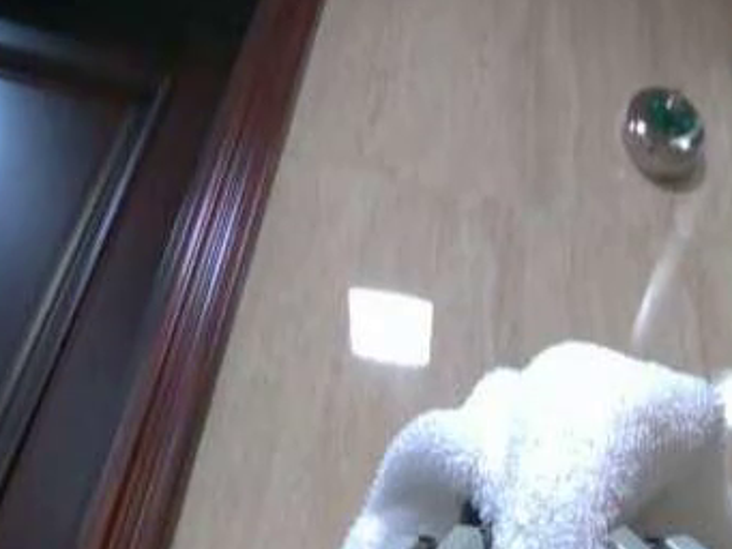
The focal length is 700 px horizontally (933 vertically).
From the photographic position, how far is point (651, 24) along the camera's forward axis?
85.0 cm

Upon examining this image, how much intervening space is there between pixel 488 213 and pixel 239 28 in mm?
426

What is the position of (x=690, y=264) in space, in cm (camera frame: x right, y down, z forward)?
(32.6, -0.8, 66.3)

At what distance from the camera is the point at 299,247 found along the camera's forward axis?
668mm

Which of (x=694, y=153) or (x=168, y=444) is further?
(x=694, y=153)

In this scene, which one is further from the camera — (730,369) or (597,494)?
(730,369)

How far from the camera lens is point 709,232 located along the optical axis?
0.685 meters

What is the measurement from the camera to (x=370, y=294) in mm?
643

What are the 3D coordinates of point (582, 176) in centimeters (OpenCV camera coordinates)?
(23.0, -7.8, 71.9)

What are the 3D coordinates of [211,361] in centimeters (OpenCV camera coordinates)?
(-12.2, 5.3, 59.8)

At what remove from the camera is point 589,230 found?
0.684 m

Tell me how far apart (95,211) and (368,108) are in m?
0.309

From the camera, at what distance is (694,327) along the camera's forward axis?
62.9cm

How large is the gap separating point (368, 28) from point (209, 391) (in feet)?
1.268

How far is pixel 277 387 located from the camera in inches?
23.62

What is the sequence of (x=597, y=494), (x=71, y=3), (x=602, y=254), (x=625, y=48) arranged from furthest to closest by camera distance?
(x=71, y=3)
(x=625, y=48)
(x=602, y=254)
(x=597, y=494)

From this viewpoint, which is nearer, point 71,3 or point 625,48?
point 625,48

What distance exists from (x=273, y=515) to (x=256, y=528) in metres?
0.014

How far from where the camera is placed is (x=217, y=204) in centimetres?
67.3

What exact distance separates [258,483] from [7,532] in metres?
0.238

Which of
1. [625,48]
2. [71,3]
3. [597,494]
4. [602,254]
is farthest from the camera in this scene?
[71,3]

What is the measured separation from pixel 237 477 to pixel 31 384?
0.263m

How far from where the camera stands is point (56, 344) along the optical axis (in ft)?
2.421
